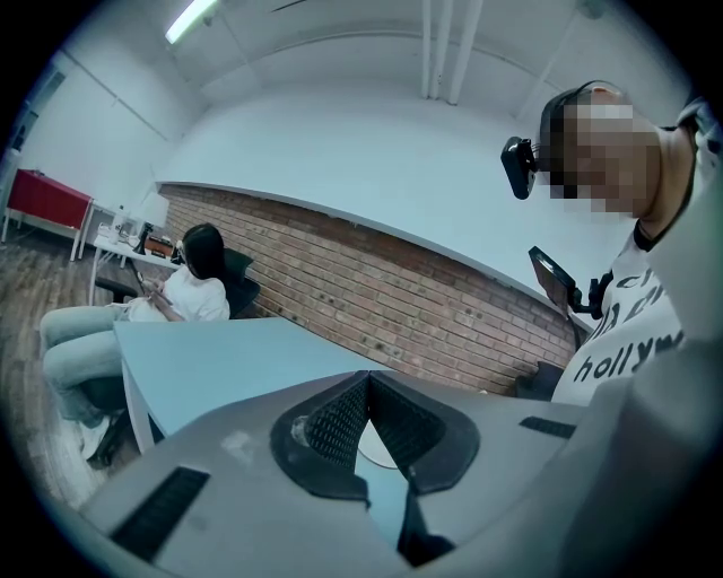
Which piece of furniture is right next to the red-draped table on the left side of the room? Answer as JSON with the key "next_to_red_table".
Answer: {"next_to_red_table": "a white table with assorted items on it"}
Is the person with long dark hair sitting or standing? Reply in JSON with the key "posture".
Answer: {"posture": "sitting"}
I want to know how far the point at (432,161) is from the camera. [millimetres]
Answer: 843
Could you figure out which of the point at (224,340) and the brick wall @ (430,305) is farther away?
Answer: brick wall @ (430,305)
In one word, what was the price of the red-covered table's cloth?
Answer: Unknown
